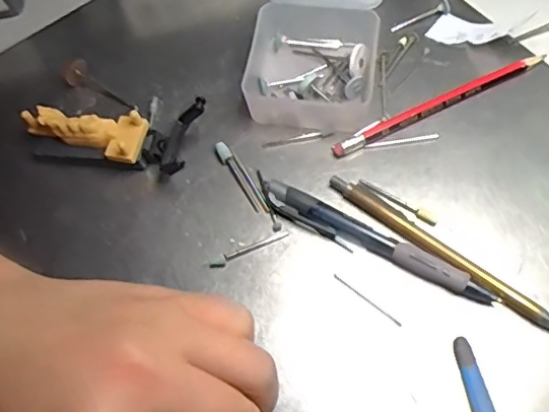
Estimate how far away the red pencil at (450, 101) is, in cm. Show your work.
Edges: (332, 152), (537, 55)
Real size parallel to the image plane ≈ 13.7 cm
Apparent size = √((537 − 332)² + (152 − 55)²) = 227 px
Focal length ≈ 570 px
Distance from the camera = focal length × real size / apparent size = 570 × 13.7 / 227 = 34.4 cm
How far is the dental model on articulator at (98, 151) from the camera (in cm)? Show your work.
Edges: (21, 117), (205, 108)
Real size parallel to the image plane ≈ 10.6 cm
Apparent size = √((205 − 21)² + (117 − 108)²) = 184 px
Distance from the camera = focal length × real size / apparent size = 570 × 10.6 / 184 = 32.8 cm
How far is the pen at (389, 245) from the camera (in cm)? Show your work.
Edges: (263, 191), (490, 295)
Real size parallel to the image plane ≈ 13.4 cm
Apparent size = √((490 − 263)² + (295 − 191)²) = 250 px
Distance from the camera = focal length × real size / apparent size = 570 × 13.4 / 250 = 30.6 cm
